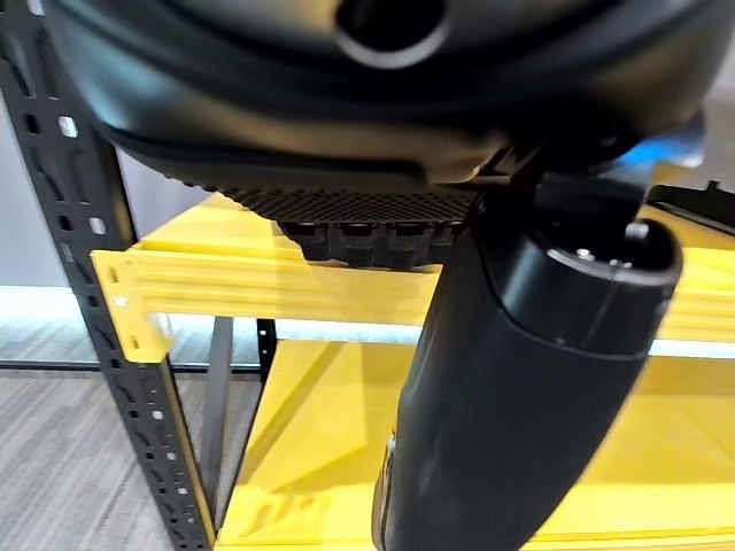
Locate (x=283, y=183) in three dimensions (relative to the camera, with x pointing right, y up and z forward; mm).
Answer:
(-18, 20, 64)

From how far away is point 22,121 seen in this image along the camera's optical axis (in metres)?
0.219

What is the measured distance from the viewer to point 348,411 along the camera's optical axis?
0.599 metres

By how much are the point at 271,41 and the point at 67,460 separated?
0.975 meters

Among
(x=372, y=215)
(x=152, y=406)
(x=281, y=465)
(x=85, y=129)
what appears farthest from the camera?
(x=281, y=465)

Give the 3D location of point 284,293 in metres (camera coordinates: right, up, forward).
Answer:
(-0.079, -0.003, 0.277)

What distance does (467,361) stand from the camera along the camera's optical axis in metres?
0.072

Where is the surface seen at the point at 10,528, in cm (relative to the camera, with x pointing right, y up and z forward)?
(-64.1, -41.2, 57.4)

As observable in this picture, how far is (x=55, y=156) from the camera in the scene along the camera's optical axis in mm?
230

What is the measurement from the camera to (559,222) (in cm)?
6.3

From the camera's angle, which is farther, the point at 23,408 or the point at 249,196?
the point at 23,408

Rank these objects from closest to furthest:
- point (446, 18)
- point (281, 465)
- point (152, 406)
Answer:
point (446, 18) → point (152, 406) → point (281, 465)

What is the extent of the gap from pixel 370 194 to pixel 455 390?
4.6 cm

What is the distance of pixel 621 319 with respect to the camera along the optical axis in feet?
0.192

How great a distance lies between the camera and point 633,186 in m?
0.060

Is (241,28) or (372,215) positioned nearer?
(241,28)

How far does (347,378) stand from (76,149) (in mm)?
530

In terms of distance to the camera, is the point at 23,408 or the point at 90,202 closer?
the point at 90,202

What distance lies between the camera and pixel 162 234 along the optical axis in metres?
0.279

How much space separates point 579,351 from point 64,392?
3.823 ft

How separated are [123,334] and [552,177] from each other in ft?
1.119

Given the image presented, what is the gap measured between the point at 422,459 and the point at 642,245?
6.7cm

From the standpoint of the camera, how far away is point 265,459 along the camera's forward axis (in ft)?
1.695
